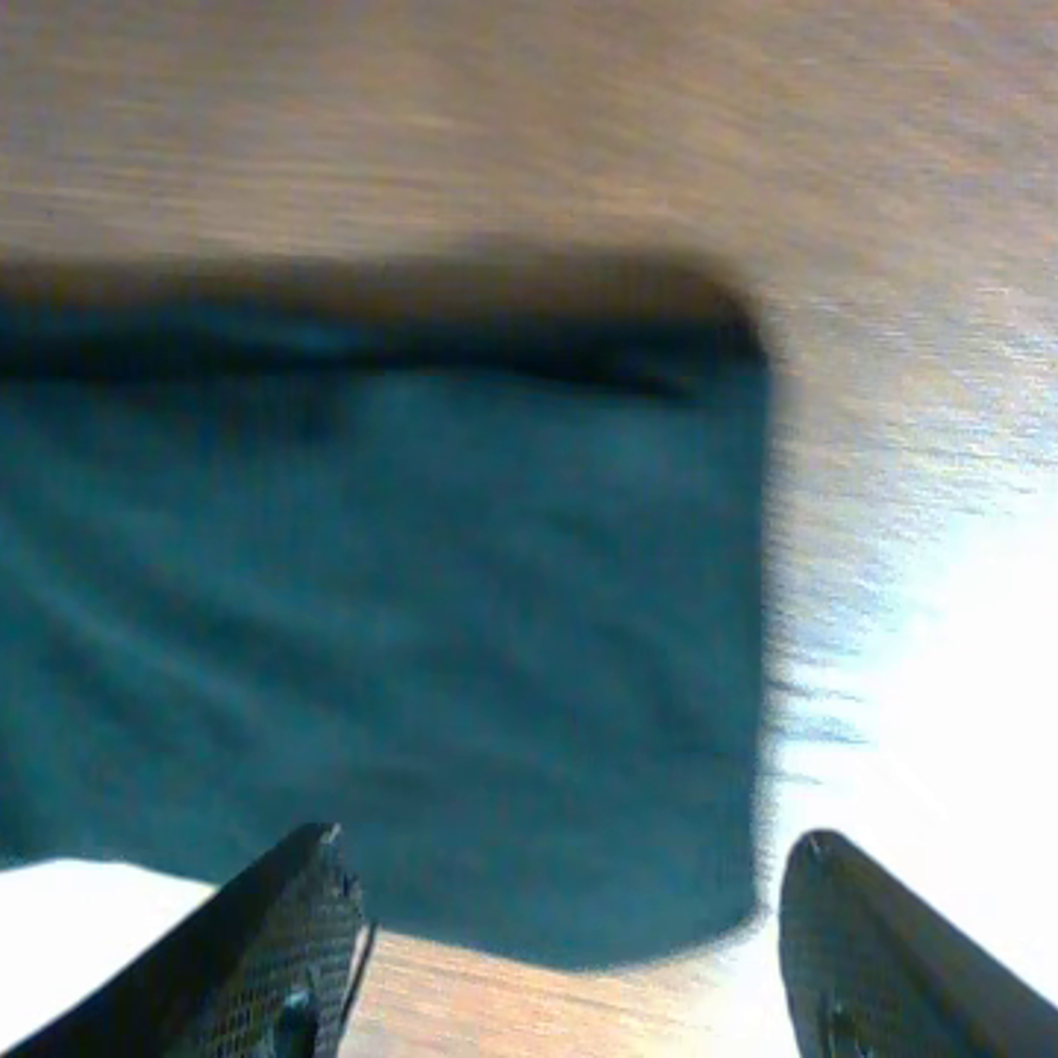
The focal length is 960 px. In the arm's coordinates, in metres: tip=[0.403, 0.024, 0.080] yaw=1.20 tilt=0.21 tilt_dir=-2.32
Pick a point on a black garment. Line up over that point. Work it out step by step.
Black garment: pixel (157, 583)
Going straight down, the gripper lands at: (658, 556)
Error right in the image ~ -0.099 m
Error up in the image ~ -0.012 m
Image right, in the arm's axes = (cos(yaw), sin(yaw)) = (cos(1.20), sin(1.20)) = (0.362, 0.932)
Image up, in the arm's axes = (-sin(yaw), cos(yaw)) = (-0.932, 0.362)
Move = error right * image right + error up * image up = -0.099 * (0.362, 0.932) + (-0.012) * (-0.932, 0.362) = (-0.025, -0.097) m
Goal = tip + move = (0.403, 0.024) + (-0.025, -0.097) = (0.378, -0.073) m
Distance to move = sqrt((-0.025)**2 + (-0.097)**2) = 0.100 m
Lined up before moving (within 0.02 m)? 0.100 >= 0.02, so no
